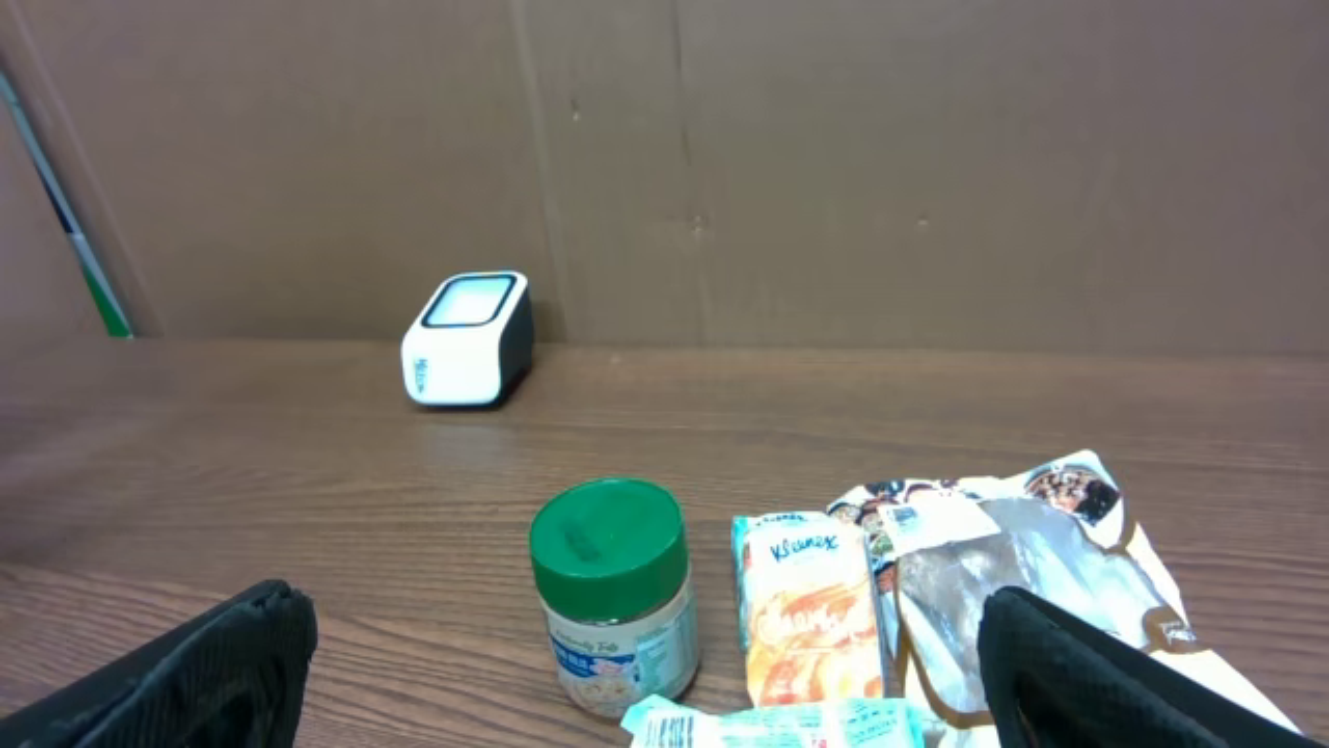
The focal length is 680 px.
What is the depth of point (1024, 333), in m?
0.56
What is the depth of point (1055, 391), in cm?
50.1
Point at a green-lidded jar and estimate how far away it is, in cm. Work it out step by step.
Pixel: (607, 530)
Opposite edges: (546, 609), (689, 585)
Size in the image = sqrt((689 - 546)^2 + (609 - 585)^2) = 145 px
Real size ≈ 5.8 cm
Distance = focal length * real size / size in the image = 680 * 5.8 / 145 = 27.2 cm
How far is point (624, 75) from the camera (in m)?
0.56
